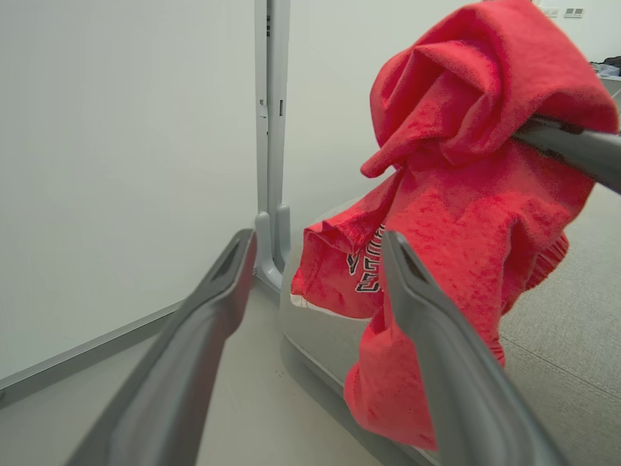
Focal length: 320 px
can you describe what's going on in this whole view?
two grey gripper fingers reach in from the bottom toward a bunched-up red garment with some lettering on it. a dark grey bar or arm comes in from the right and the garment is hanging from it. behind that there are plain white panels with a metal post, a pale surface below and a grey floor on the right.
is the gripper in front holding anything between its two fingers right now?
no, the two fingers are open with nothing clearly gripped between them.
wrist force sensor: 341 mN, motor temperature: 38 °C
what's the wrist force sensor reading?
the wrist force sensor reads 341 mN.
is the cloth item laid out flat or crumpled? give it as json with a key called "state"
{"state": "crumpled"}
The spot at pixel column 38, row 34 and the spot at pixel column 240, row 382: which of them is farther from the lens?
The spot at pixel column 240, row 382
Of the jersey seen at column 478, row 206 and the spot at pixel column 88, row 72, which sits deeper in the scene?
The spot at pixel column 88, row 72
